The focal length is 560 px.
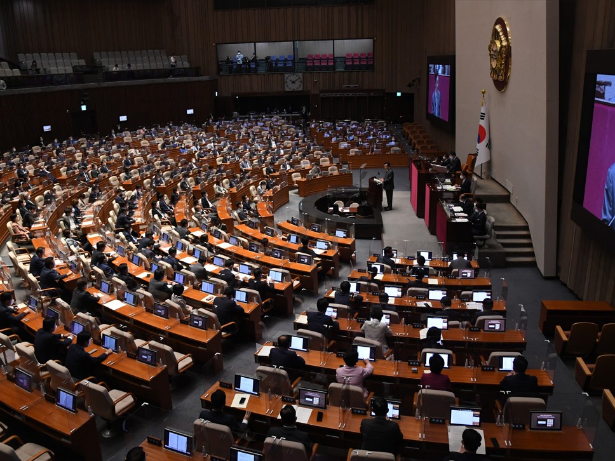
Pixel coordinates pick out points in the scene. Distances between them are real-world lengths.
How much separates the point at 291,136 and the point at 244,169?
26.7 ft

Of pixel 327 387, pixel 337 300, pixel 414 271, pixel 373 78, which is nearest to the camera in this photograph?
pixel 327 387

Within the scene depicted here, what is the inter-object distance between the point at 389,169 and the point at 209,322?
1109cm

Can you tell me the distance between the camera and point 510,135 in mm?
15512

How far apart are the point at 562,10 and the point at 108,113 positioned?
84.8 feet

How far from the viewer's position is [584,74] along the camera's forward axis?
10593 millimetres

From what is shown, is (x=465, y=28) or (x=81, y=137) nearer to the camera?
(x=465, y=28)

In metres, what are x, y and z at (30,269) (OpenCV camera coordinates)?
(-5.97, 0.84, 11.99)

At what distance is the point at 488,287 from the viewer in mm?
11330

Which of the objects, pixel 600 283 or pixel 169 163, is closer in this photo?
pixel 600 283

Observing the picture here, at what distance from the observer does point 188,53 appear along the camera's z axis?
3840 cm

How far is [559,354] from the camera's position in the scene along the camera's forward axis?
9643 millimetres

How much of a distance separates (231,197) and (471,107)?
8.98m

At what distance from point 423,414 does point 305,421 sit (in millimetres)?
1366

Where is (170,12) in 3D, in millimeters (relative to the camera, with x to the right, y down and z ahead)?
(-9291, -14804, 37944)

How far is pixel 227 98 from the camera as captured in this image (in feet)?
128

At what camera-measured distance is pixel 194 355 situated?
9.39 meters

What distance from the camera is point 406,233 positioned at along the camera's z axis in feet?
53.5

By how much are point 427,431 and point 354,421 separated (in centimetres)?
85

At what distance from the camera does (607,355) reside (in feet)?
26.6

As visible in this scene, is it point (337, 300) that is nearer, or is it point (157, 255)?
point (337, 300)

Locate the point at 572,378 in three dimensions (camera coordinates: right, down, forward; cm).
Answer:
(419, 235, 893)

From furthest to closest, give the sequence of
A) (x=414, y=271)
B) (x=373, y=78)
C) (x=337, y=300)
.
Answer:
1. (x=373, y=78)
2. (x=414, y=271)
3. (x=337, y=300)
